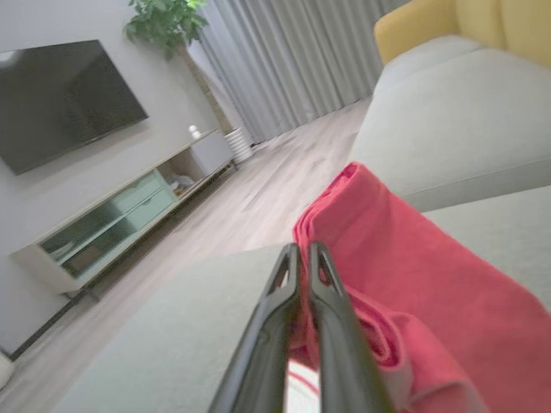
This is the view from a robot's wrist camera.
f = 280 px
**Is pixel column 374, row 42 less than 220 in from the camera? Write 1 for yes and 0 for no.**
1

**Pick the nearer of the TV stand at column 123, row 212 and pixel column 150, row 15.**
The TV stand at column 123, row 212 is nearer.

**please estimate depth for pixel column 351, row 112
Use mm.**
I'd estimate 3076 mm.

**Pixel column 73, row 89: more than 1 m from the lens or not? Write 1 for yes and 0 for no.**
1

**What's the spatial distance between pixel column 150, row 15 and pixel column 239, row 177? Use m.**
It's about 1.743 m.

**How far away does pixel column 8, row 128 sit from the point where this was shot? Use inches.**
74.9 in.

